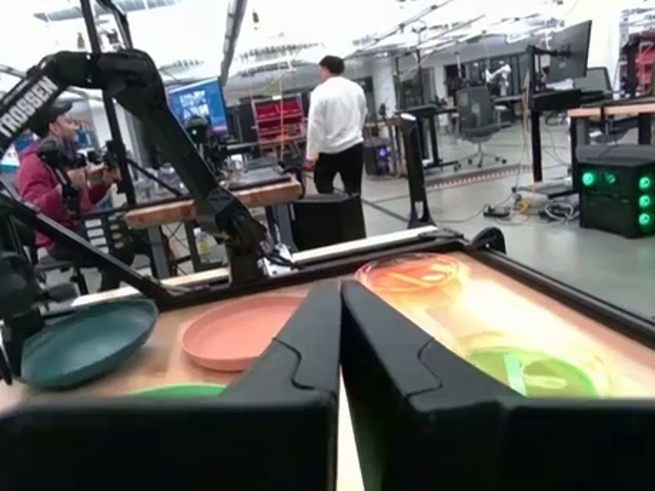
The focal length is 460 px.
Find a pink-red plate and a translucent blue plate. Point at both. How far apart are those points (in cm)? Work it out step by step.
Pink-red plate: pixel (229, 336), depth ~ 63.5 cm
Translucent blue plate: pixel (83, 347), depth ~ 65.8 cm
Difference across the image ~ 21.4 cm
Depth difference = 65.8 - 63.5 = 2.3 cm
Straight-line distance = sqrt(difference across the image**2 + depth difference**2) = sqrt(21.4**2 + 2.3**2) = 21.5 cm
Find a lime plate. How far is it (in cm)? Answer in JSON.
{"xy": [540, 376], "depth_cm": 41.3}
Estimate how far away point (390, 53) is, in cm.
501.4
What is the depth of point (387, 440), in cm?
6.8
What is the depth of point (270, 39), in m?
4.880
